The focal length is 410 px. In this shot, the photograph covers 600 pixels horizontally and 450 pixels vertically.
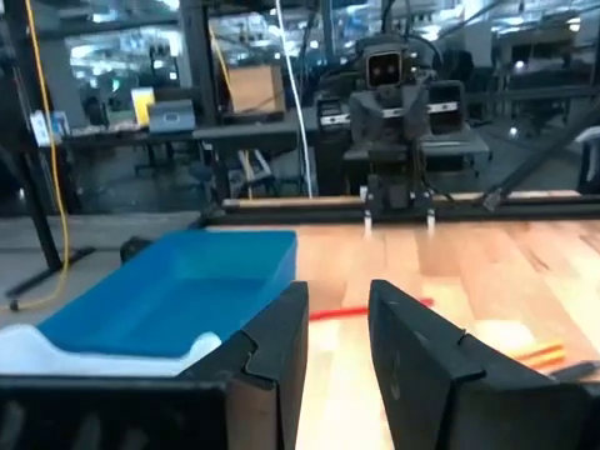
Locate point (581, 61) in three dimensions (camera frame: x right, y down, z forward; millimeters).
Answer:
(1862, -1078, 2640)

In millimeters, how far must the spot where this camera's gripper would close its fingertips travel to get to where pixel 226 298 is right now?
416

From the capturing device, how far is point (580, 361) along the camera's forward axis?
0.34 metres

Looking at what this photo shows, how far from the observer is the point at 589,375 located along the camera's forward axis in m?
0.32

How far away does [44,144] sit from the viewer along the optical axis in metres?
1.97

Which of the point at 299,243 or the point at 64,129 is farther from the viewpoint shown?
the point at 64,129

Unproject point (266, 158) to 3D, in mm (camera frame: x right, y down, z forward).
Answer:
(-269, -541, 3291)

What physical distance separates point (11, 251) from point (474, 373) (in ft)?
12.62

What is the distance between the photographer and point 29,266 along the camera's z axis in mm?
2815

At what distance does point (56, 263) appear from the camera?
2737 mm

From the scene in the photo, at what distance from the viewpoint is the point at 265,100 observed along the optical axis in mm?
1282

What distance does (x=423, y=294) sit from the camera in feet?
1.55

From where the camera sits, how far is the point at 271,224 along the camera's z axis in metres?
0.76

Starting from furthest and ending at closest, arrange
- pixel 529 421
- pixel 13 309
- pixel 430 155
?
pixel 13 309 > pixel 430 155 > pixel 529 421

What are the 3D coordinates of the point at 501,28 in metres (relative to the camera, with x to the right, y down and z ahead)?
(1.347, -1.314, 2.678)

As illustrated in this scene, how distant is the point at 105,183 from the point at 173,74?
126.3 cm

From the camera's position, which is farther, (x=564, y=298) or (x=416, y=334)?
(x=564, y=298)

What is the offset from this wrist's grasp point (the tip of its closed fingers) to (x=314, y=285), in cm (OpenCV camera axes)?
(0.7, 5.8, 41.1)

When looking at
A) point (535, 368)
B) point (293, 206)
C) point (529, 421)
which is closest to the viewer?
point (529, 421)

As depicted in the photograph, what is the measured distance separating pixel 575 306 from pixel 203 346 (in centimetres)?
38.2

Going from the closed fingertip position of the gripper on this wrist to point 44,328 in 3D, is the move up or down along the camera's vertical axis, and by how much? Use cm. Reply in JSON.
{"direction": "down", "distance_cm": 6.9}

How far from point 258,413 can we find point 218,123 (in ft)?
3.95

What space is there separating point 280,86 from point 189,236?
87.2 centimetres

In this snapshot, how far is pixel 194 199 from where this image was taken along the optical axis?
3704 mm

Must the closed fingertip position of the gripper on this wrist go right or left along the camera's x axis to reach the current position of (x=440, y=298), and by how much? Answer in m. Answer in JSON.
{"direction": "right", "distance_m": 0.150}

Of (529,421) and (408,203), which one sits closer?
(529,421)

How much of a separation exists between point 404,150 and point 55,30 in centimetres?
374.6
